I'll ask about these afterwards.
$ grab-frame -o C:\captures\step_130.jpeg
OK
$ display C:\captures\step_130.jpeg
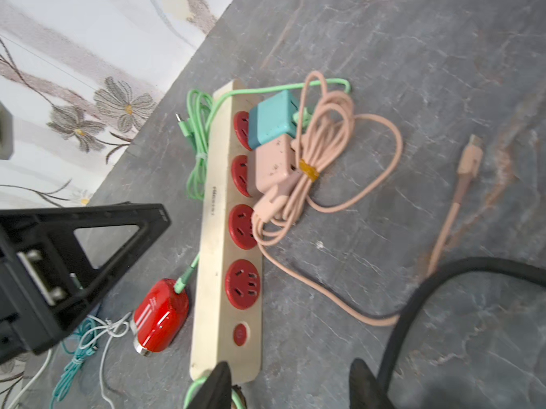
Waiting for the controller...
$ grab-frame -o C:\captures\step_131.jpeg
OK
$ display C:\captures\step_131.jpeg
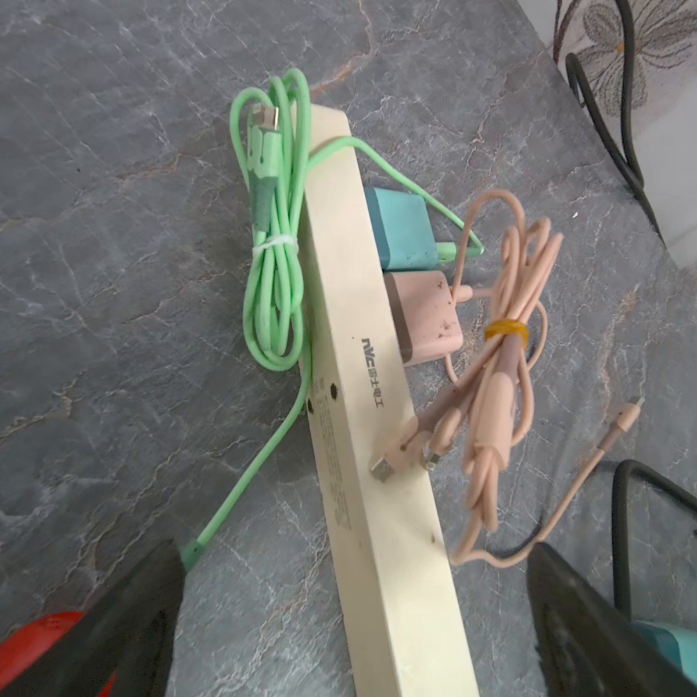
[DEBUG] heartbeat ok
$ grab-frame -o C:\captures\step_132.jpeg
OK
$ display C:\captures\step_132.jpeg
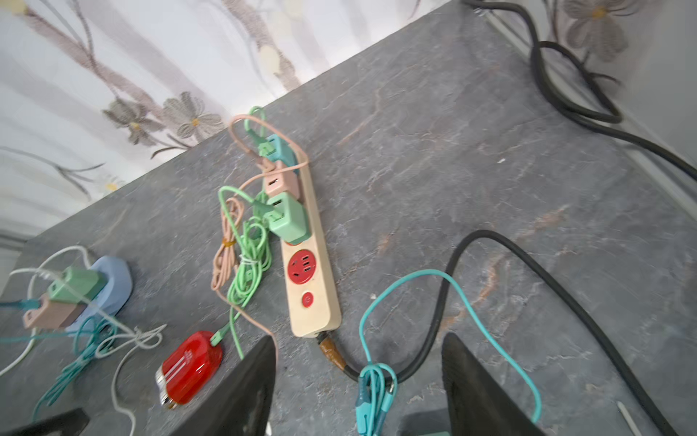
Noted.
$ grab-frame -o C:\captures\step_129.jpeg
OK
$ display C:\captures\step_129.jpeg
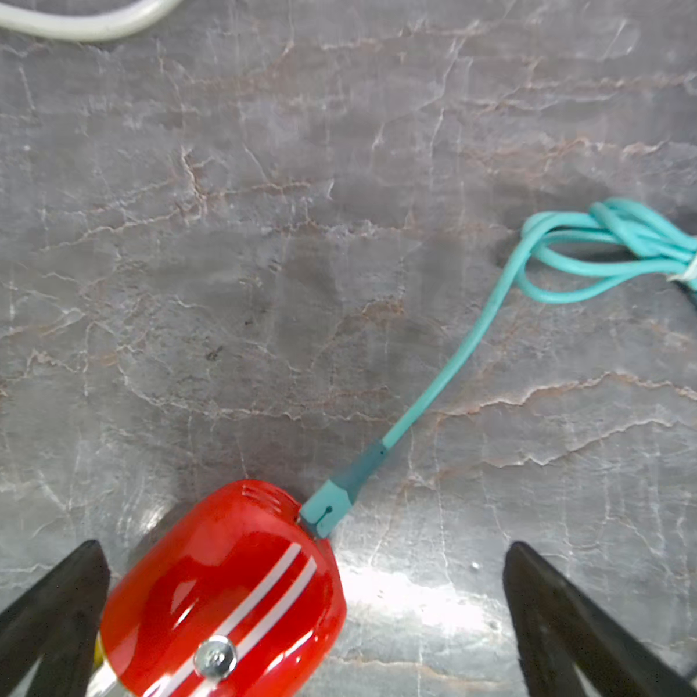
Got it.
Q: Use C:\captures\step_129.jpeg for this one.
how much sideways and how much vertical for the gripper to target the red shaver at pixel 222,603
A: 2.1 cm left and 0.8 cm down.
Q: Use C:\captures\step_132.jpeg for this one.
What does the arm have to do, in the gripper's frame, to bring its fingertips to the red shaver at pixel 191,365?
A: 18.3 cm left, 17.9 cm down and 10.9 cm forward.
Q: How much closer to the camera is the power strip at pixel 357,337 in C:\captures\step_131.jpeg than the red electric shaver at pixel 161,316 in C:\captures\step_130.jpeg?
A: 13.2 cm.
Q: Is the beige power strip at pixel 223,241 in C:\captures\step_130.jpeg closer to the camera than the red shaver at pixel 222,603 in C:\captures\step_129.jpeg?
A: Nope.
